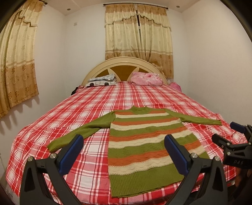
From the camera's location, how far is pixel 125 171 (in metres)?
0.26

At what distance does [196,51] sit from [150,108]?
6.639 ft

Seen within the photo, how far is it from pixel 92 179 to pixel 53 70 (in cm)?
214.3

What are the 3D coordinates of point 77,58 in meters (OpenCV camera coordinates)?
(-1.045, -1.117, 1.841)

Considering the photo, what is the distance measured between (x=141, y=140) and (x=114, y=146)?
118 millimetres

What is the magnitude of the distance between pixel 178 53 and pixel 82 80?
7.682 ft

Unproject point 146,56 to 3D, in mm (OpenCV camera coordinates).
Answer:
(495, -1080, 1789)

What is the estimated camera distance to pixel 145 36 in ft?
5.21

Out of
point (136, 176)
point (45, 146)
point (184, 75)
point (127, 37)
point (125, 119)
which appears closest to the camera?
point (136, 176)

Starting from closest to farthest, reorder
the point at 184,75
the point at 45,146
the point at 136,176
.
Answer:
1. the point at 136,176
2. the point at 45,146
3. the point at 184,75

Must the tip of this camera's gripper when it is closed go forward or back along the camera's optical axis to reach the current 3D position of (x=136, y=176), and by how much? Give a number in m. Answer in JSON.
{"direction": "forward", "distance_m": 0.110}

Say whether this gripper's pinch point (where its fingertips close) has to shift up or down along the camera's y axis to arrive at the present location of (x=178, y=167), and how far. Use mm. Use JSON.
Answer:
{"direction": "down", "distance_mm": 23}

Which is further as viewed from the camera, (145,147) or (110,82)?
(110,82)

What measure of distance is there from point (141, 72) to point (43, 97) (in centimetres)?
197.6

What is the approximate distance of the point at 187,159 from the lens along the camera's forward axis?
0.06m

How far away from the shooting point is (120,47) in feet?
5.69

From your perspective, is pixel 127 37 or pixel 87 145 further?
pixel 127 37

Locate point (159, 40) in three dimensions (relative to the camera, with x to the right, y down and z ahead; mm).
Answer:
(787, -1480, 1624)

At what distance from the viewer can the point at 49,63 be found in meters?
1.35

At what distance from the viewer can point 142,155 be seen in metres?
0.31

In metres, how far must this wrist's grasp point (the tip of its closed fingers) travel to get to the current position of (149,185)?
0.22

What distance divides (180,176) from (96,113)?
2.038 feet

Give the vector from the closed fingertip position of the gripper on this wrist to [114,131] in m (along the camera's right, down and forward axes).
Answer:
(-0.043, 0.080, 0.325)

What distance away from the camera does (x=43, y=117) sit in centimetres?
62.5

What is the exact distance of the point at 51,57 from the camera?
1.39 m

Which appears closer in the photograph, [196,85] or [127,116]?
[127,116]

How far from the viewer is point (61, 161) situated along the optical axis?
0.204ft
